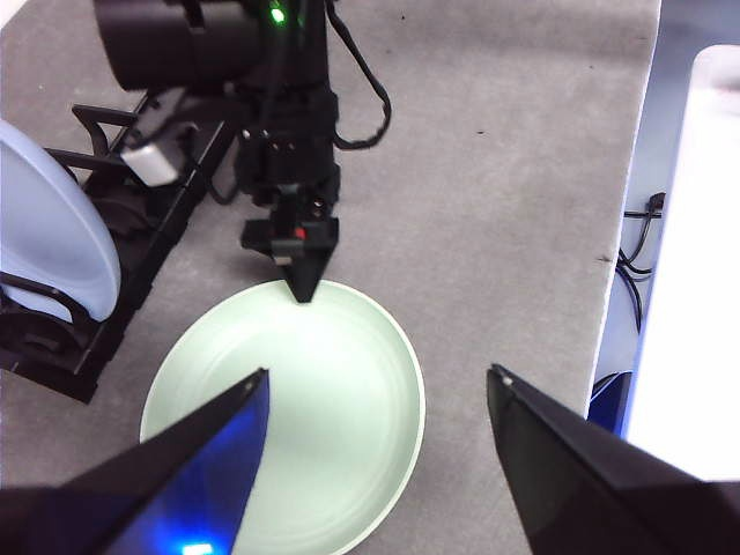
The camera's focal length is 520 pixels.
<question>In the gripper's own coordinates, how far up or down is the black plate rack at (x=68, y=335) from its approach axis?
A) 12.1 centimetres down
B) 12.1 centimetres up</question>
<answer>A) 12.1 centimetres down</answer>
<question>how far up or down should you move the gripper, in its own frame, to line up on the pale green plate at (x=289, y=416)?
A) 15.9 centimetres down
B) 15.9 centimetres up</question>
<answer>A) 15.9 centimetres down</answer>
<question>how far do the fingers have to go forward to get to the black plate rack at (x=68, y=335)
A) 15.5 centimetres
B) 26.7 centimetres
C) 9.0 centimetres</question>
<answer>B) 26.7 centimetres</answer>
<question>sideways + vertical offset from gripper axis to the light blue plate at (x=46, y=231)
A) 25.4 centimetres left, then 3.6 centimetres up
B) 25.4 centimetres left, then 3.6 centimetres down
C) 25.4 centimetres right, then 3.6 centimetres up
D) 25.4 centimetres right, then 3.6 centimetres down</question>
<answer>B) 25.4 centimetres left, then 3.6 centimetres down</answer>
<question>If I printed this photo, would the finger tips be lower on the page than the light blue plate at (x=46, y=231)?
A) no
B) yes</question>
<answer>B) yes</answer>
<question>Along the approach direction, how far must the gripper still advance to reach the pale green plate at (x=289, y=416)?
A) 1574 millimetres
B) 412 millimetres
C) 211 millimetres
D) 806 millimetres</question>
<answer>C) 211 millimetres</answer>
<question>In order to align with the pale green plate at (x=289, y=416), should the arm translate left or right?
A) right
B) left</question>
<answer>B) left</answer>
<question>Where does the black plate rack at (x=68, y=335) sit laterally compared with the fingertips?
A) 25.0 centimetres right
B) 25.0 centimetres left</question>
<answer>B) 25.0 centimetres left</answer>
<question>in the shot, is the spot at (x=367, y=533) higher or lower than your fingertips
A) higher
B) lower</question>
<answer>B) lower</answer>
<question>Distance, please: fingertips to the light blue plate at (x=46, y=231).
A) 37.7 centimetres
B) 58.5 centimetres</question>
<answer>A) 37.7 centimetres</answer>
